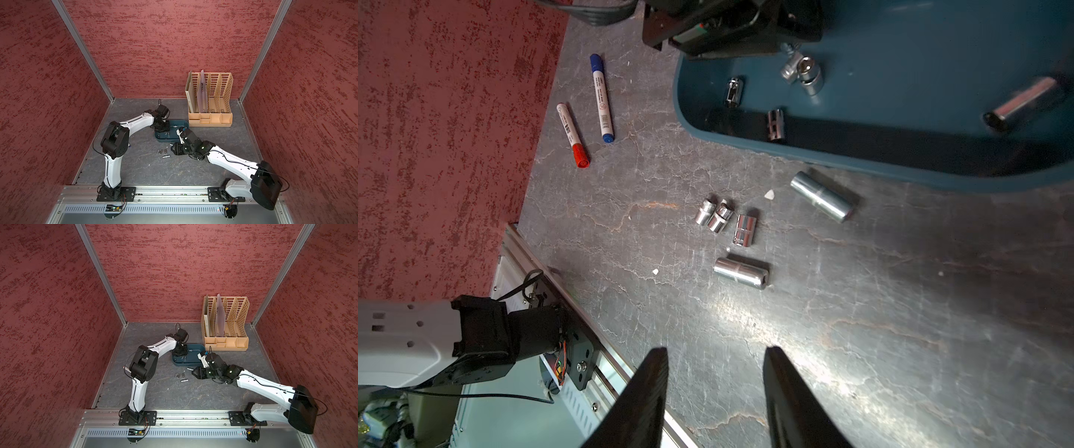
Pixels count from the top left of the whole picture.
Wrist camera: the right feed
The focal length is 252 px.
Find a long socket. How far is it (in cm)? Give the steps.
Location: (822, 196)
Endpoints: (793, 177), (849, 215)
Apparent span = sqrt((849 - 793)^2 + (215 - 177)^2) = 68 px
Actual span: about 4.8 cm
Depth = focal length * actual span / apparent span = 252 * 4.8 / 68 = 17.8 cm
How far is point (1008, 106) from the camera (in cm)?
13.7
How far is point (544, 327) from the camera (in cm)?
35.7
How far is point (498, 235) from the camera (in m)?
0.567
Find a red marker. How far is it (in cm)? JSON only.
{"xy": [573, 133], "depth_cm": 41.2}
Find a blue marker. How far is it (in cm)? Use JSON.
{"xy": [601, 99], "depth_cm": 37.4}
